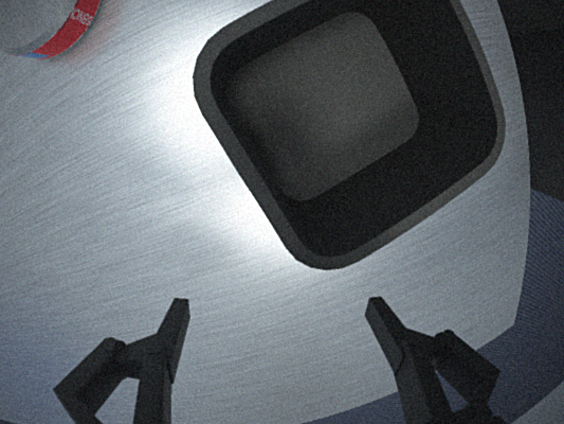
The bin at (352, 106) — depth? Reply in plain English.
The bin at (352, 106) sits about 0.17 meters away.

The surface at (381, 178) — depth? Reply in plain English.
The surface at (381, 178) sits about 0.16 meters away.

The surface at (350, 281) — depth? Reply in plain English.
The surface at (350, 281) sits about 0.22 meters away.

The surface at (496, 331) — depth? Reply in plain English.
The surface at (496, 331) sits about 0.28 meters away.

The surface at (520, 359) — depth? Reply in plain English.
The surface at (520, 359) sits about 1.72 meters away.

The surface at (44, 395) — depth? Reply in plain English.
The surface at (44, 395) sits about 0.25 meters away.

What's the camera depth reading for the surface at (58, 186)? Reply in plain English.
That's 0.17 meters.

